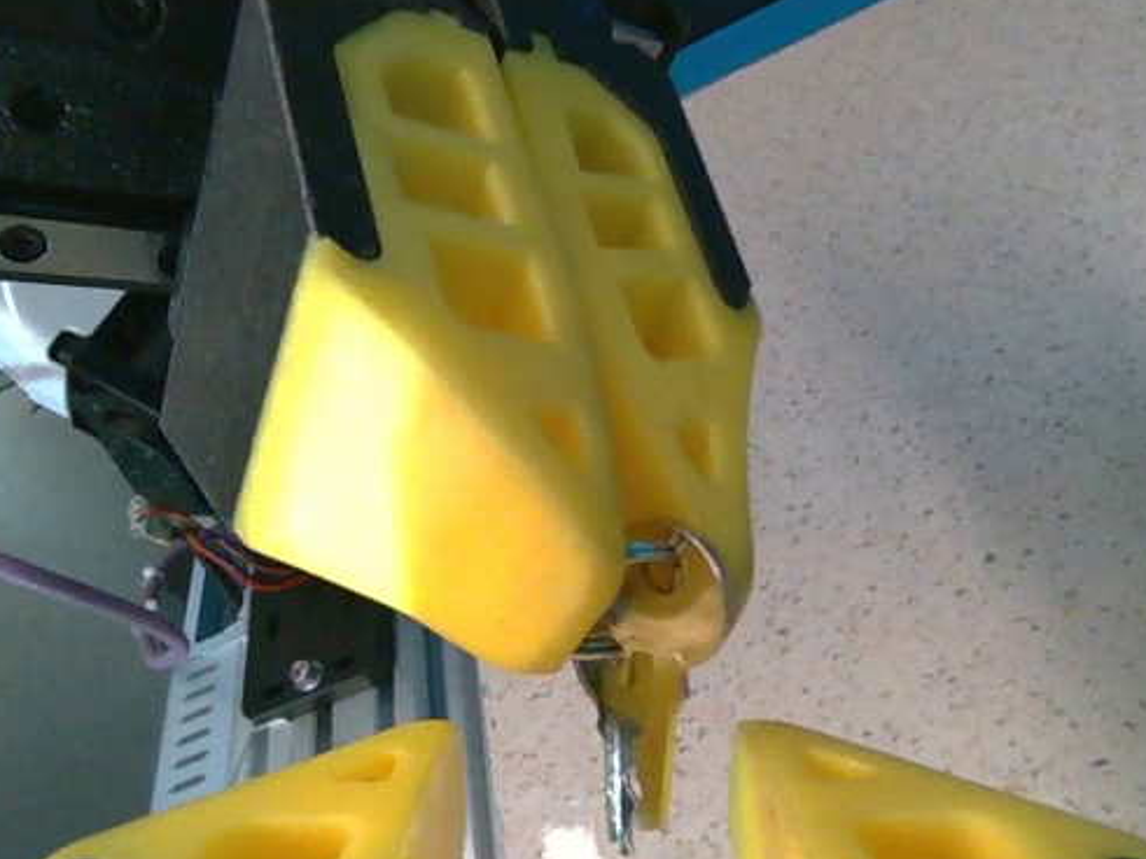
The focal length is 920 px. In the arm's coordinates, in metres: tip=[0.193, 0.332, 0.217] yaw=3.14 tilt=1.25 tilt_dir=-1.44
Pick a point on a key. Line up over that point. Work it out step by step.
Key: pixel (650, 629)
Where the gripper would land: (595, 766)
Error right in the image ~ 0.012 m
Error up in the image ~ 0.004 m
Image right, in the arm's axes = (cos(yaw), sin(yaw)) = (cos(3.14), sin(3.14)) = (-1.000, 0.002)
Image up, in the arm's axes = (-sin(yaw), cos(yaw)) = (-0.002, -1.000)
Move = error right * image right + error up * image up = 0.012 * (-1.000, 0.002) + 0.004 * (-0.002, -1.000) = (-0.012, -0.004) m
New position = tip + move = (0.193, 0.332) + (-0.012, -0.004) = (0.181, 0.328) m
Distance to move = sqrt((-0.012)**2 + (-0.004)**2) = 0.013 m
Lined up before the move (within 0.02 m)? 0.013 < 0.02, so yes
